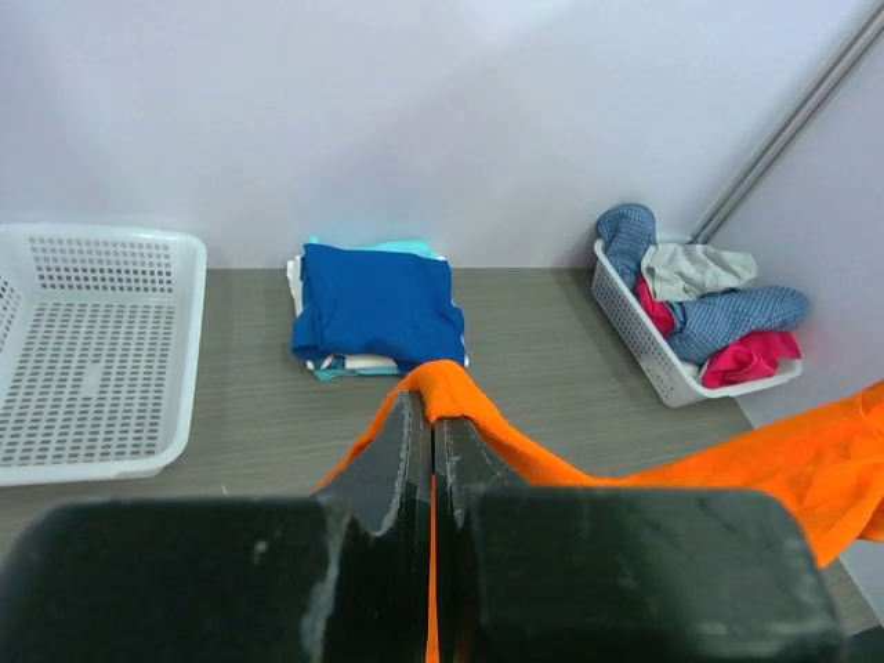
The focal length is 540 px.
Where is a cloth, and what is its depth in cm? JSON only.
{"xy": [683, 272], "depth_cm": 92.7}
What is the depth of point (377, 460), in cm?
9.3
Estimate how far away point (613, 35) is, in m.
0.702
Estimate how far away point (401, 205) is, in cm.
83.7
